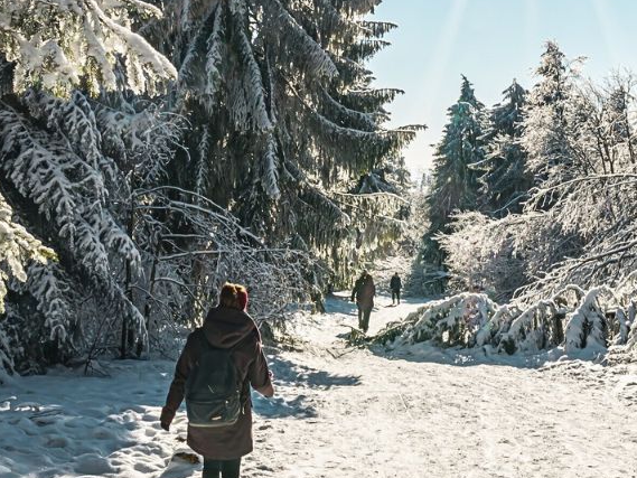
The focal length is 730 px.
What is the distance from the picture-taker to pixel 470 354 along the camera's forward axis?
1731cm

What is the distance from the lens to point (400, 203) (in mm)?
16780

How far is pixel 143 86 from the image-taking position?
4042 mm

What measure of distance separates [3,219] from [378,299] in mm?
41971

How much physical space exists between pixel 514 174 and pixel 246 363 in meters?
33.5

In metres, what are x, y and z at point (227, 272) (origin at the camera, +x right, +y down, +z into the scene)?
(-1.56, 0.58, 13.72)

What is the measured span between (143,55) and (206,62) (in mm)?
11234

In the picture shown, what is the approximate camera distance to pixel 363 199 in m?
17.2

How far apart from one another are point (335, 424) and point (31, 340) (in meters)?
4.43

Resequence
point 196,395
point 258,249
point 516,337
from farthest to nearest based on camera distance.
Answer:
point 516,337
point 258,249
point 196,395

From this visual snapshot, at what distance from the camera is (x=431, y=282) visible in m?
46.0

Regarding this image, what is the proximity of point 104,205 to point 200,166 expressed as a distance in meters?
4.44

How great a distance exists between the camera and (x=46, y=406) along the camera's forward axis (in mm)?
8932

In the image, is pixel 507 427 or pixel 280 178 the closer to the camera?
pixel 507 427

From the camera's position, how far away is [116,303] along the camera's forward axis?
11.7 m

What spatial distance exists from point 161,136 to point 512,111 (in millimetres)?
32724

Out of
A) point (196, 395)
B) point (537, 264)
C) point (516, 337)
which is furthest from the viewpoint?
point (537, 264)

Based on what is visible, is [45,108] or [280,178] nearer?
[45,108]

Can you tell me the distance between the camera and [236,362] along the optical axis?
5.72 m

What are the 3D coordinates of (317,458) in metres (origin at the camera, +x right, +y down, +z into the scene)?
(0.03, 2.26, 7.88)

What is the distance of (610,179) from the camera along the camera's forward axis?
15.4 meters

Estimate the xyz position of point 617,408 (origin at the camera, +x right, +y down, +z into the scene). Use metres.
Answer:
(4.20, 2.38, 9.97)

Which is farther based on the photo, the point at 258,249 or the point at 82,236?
the point at 258,249
